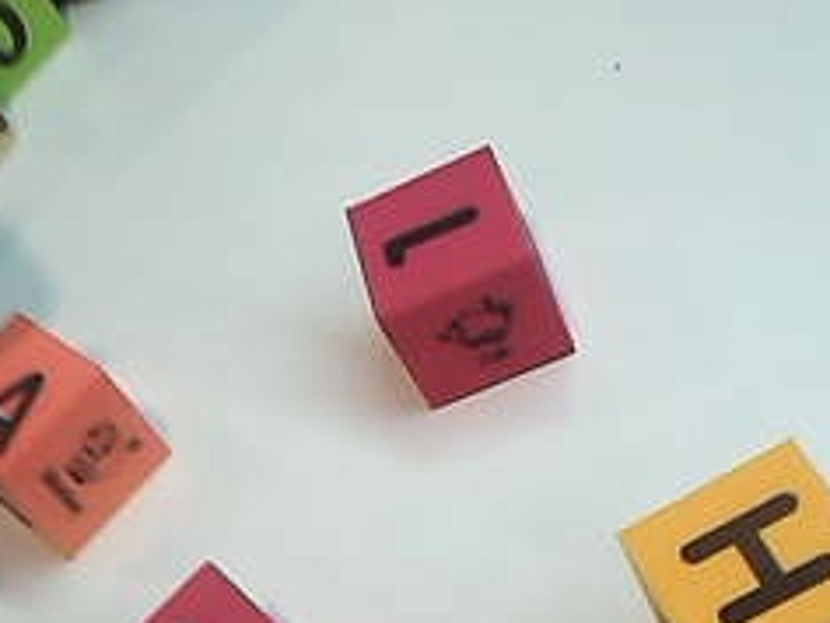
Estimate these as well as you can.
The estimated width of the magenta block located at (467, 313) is 49 mm.
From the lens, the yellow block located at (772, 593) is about 378 mm away.
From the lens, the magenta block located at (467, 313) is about 477 mm away.
